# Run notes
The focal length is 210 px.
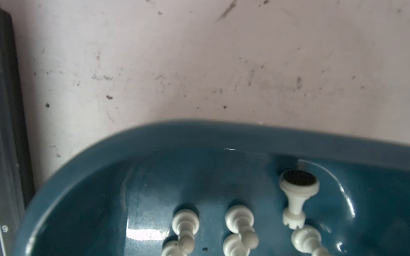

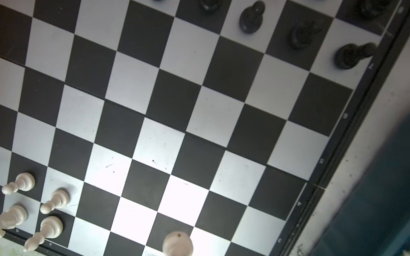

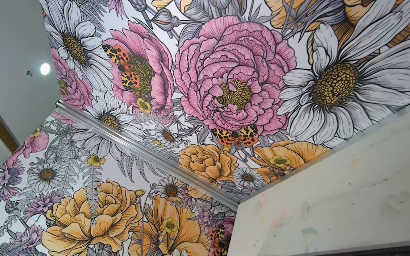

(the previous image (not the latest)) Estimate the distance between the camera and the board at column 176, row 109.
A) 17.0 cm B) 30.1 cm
A) 17.0 cm
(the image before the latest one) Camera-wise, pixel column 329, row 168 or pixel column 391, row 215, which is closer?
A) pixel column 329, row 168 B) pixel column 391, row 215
B) pixel column 391, row 215
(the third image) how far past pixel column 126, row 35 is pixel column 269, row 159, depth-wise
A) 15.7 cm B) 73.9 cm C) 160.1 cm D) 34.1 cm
A) 15.7 cm
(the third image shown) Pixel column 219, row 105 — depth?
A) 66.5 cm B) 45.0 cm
A) 66.5 cm
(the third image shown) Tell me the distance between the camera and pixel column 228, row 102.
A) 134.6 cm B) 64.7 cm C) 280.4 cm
B) 64.7 cm
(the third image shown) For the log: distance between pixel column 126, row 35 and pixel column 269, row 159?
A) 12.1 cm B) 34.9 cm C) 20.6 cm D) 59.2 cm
D) 59.2 cm
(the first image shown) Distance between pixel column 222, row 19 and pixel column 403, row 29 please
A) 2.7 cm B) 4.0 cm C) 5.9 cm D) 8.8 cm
D) 8.8 cm
